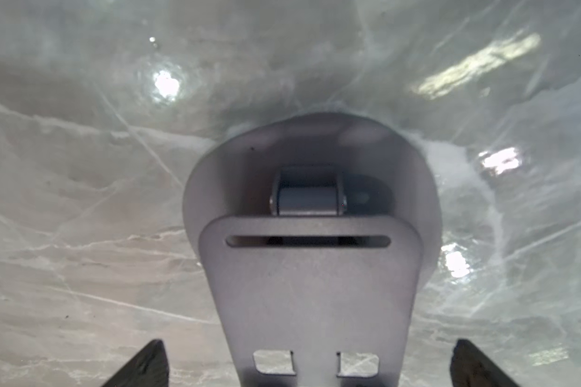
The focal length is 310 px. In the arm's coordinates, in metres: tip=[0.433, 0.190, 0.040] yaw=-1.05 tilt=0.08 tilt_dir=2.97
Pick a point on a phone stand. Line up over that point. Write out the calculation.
Phone stand: at (308, 292)
Going straight down, the gripper lands at: (313, 329)
Error right in the picture ≈ -0.001 m
Error up in the picture ≈ 0.017 m
Picture right, in the arm's axes = (cos(yaw), sin(yaw)) = (cos(-1.05), sin(-1.05)) = (0.498, -0.867)
Picture up, in the arm's axes = (-sin(yaw), cos(yaw)) = (0.867, 0.498)
Move = error right × picture right + error up × picture up = -0.001 × (0.498, -0.867) + 0.017 × (0.867, 0.498) = (0.014, 0.009) m
New position = tip + move = (0.433, 0.190) + (0.014, 0.009) = (0.447, 0.199) m
Distance to move = √(0.014² + 0.009²) = 0.017 m
Lined up before moving (within 0.02 m)? 0.017 < 0.02, so yes
